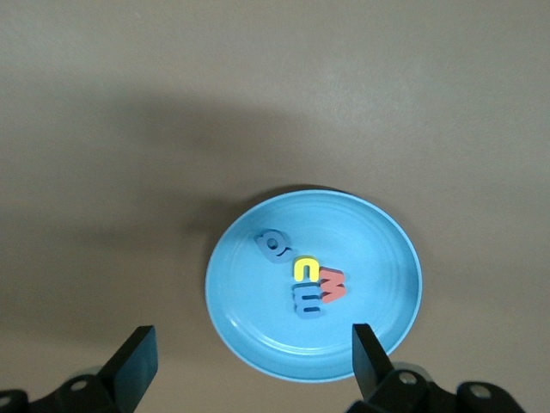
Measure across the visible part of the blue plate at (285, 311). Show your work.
Physical span: about 19.5 cm
Edge pixels: (222, 338), (403, 231)
Span in the image = sqrt((403 - 222)^2 + (338 - 231)^2) = 210 px
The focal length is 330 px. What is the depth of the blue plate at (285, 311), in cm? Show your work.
Depth = focal length * physical span / span in the image = 330 * 19.5 / 210 = 30.6 cm
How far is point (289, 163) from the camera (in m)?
0.295
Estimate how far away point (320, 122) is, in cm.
28.5
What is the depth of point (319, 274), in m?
0.315
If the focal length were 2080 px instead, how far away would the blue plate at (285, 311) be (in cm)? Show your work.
Depth = focal length * physical span / span in the image = 2080 * 19.5 / 210 = 193.1 cm
